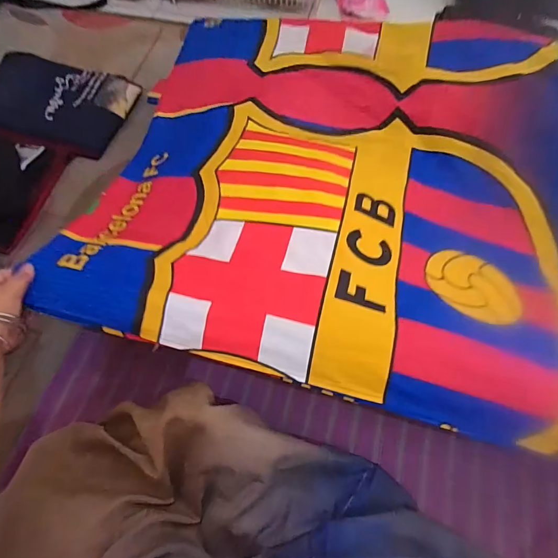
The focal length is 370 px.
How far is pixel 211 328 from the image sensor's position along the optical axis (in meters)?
0.440

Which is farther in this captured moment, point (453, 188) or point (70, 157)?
point (70, 157)

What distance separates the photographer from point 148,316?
0.447 m

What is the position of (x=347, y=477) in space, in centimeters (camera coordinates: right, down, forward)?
(8.5, 24.8, 44.9)

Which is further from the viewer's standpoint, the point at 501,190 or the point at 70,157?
the point at 70,157

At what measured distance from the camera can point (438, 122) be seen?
24.31 inches

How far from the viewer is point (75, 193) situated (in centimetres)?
72.4

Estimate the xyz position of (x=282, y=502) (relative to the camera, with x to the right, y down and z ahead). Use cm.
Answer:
(0.4, 26.0, 41.1)

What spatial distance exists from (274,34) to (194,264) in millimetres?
495

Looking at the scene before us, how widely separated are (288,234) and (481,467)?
1.339ft

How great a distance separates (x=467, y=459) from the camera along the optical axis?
1.655 feet

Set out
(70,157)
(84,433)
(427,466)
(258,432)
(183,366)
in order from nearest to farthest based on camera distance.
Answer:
(258,432), (84,433), (427,466), (183,366), (70,157)

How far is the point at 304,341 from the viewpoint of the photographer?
1.397 feet

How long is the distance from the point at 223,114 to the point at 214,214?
21.2 centimetres

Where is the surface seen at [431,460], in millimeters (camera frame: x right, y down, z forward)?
(210, 253, 506)

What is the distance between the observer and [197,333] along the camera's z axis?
440mm

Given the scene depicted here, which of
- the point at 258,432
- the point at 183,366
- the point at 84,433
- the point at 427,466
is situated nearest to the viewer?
the point at 258,432

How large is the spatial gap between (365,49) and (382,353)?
546 mm

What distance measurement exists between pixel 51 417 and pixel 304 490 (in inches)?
15.19

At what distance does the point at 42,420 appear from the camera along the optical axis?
0.520m

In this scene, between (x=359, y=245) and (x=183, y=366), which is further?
(x=183, y=366)

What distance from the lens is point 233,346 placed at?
0.437 meters

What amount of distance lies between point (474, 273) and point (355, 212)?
7.06 inches
